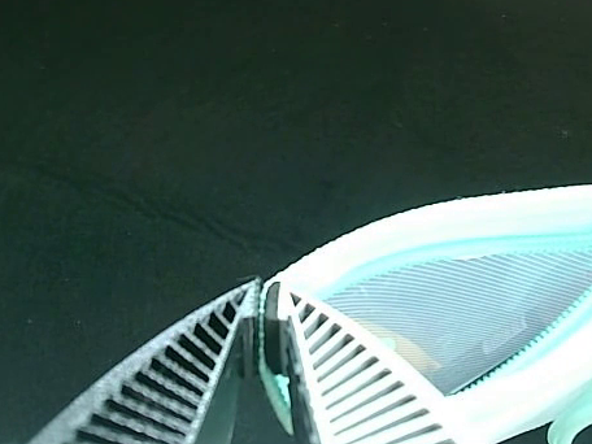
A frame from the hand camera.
From the viewpoint of this shot, is the spot at [373, 82] under 190 mm away?
nope
distance camera the spot at [140, 38]
No need to be exact. Answer in a sentence.
The z-distance from the camera to the spot at [140, 38] is 493 mm.
What is the direct line distance between the spot at [301, 239] and the spot at [140, 38]? No need to be exact. Answer in a sentence.
Measured point to point, the spot at [301, 239] and the spot at [140, 38] are 227 mm apart.
